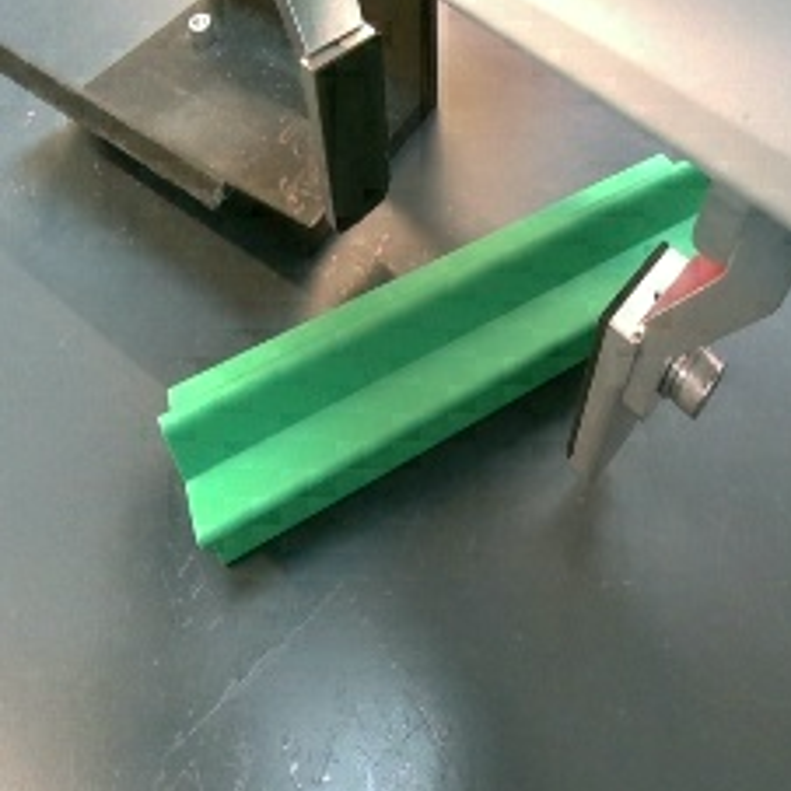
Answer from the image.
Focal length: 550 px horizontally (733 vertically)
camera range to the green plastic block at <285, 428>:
12.5 centimetres
